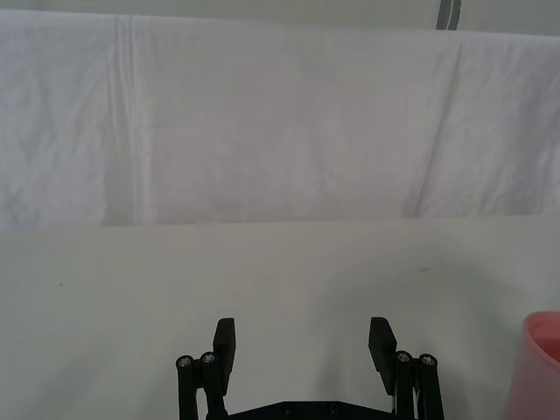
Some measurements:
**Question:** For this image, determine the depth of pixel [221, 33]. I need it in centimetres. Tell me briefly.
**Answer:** The distance from the camera to pixel [221, 33] is 48.8cm.

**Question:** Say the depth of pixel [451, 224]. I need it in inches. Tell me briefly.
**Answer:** Looking through the camera, pixel [451, 224] is about 23.0in away.

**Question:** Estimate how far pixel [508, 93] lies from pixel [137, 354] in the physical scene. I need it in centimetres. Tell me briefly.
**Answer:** Pixel [137, 354] and pixel [508, 93] sit about 67.5cm from each other.

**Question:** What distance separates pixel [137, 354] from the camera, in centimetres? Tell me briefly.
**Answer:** Pixel [137, 354] appears at a camera distance of 32.5cm.

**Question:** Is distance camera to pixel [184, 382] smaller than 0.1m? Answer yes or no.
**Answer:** no

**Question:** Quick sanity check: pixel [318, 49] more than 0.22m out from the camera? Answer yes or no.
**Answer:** yes

